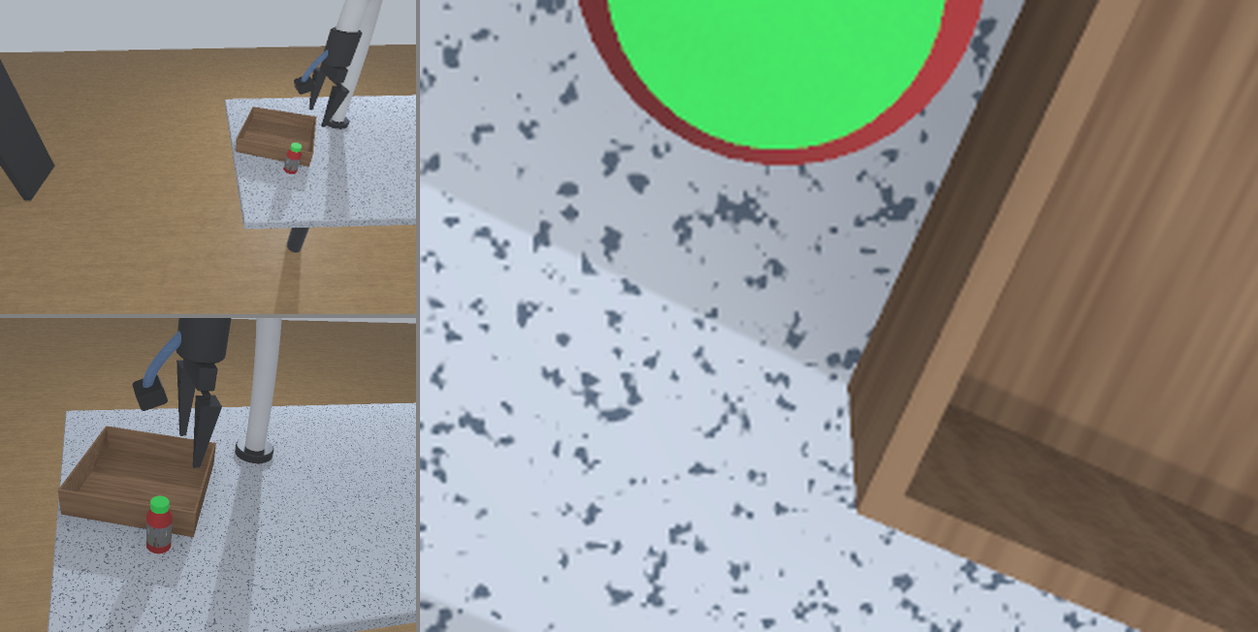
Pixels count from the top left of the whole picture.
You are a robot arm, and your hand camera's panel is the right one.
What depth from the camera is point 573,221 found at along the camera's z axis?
276mm

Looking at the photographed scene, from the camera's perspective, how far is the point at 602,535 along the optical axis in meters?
0.29

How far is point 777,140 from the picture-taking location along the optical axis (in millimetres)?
177

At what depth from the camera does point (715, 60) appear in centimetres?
17.6
